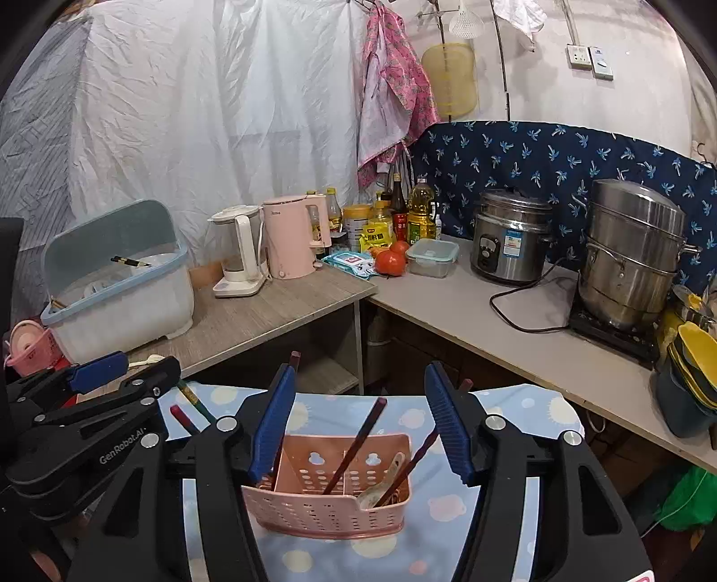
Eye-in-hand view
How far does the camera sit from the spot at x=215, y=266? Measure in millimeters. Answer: ~787 mm.
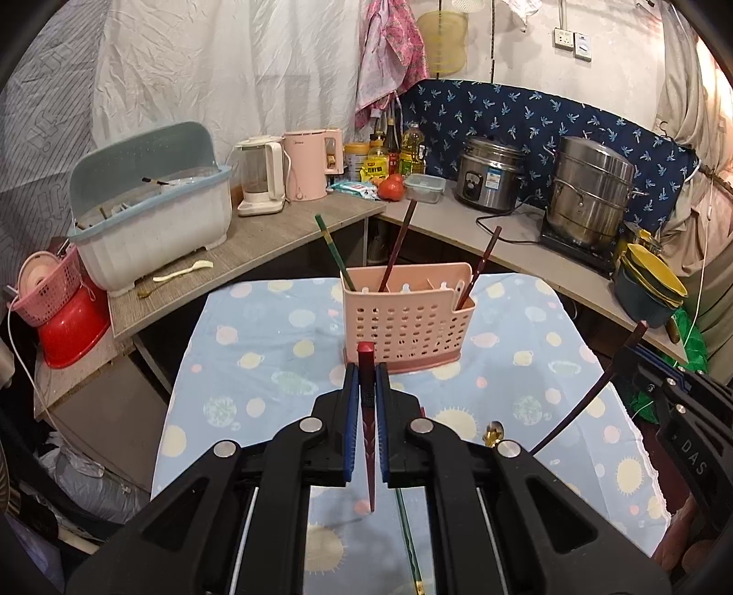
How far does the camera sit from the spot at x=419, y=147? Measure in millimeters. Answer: ~1050 mm.
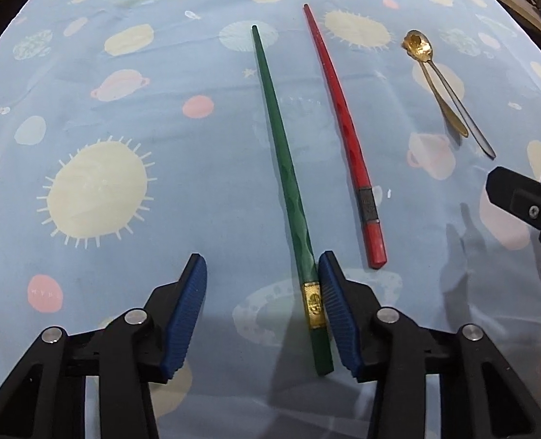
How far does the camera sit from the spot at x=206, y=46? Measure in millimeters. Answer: ~192 mm.
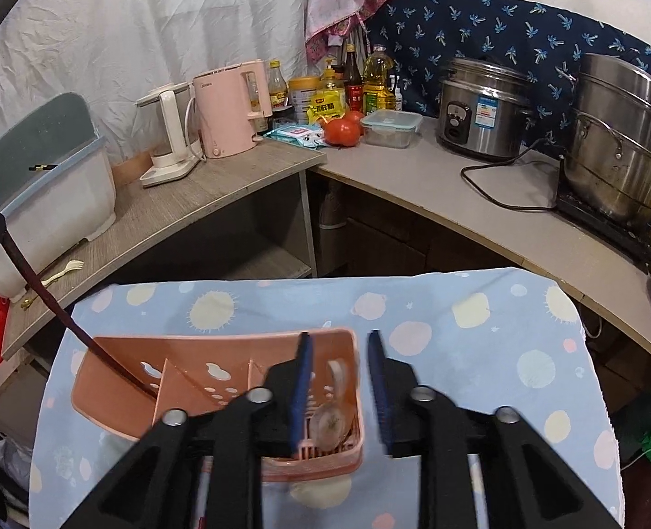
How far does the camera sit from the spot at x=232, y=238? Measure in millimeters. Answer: ~955 mm.
